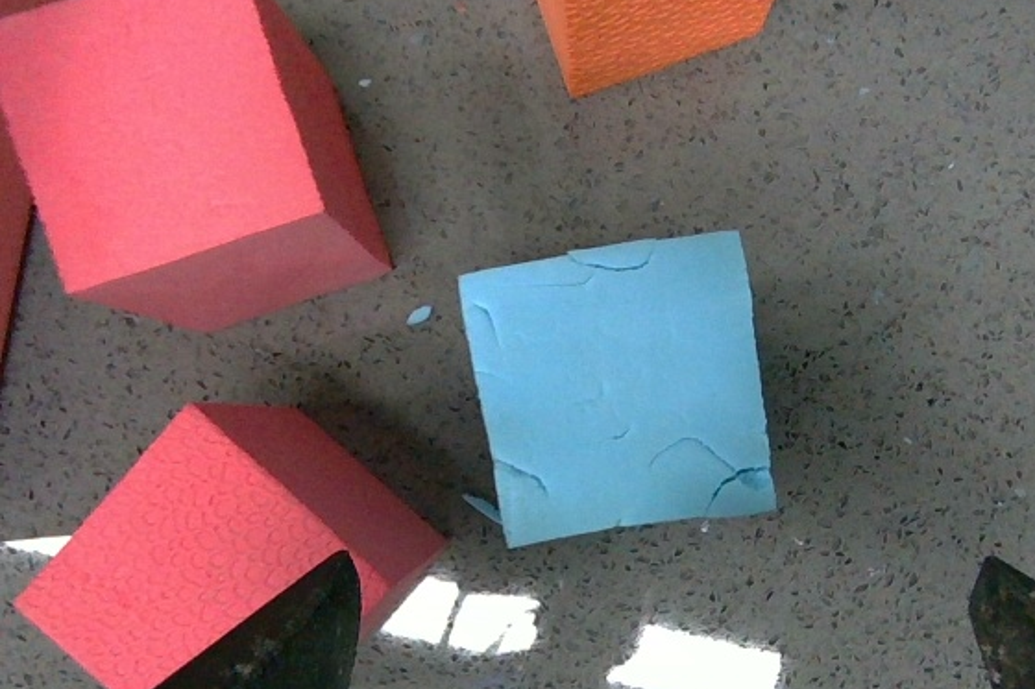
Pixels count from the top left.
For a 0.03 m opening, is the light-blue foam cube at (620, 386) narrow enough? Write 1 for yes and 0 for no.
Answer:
0
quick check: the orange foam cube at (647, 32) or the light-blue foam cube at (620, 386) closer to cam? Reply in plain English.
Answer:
The nearer one is the light-blue foam cube.
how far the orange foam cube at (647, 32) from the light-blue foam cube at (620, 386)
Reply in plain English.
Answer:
Looks like 0.104 m.
